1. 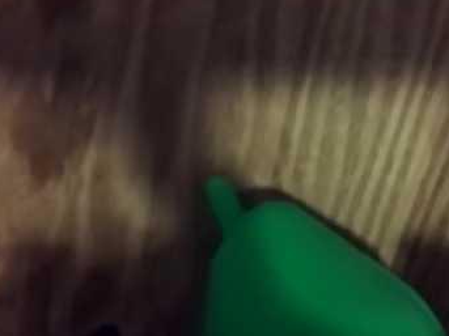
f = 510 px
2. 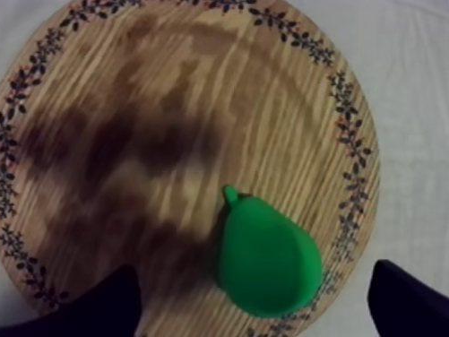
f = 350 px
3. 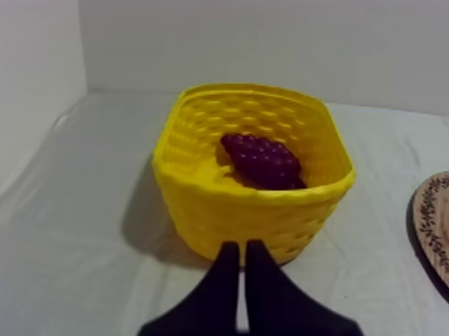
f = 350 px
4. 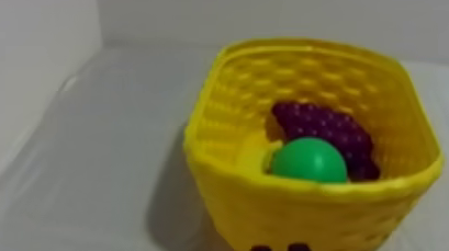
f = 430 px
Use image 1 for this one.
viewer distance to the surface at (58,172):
16cm
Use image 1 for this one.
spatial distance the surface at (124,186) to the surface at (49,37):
6cm
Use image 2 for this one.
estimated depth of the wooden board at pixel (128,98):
27cm
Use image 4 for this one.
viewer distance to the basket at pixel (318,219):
27cm
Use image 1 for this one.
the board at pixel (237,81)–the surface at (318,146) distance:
3cm
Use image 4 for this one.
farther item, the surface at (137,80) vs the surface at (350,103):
the surface at (137,80)
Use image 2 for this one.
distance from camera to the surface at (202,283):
26cm
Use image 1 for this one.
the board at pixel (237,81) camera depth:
15cm
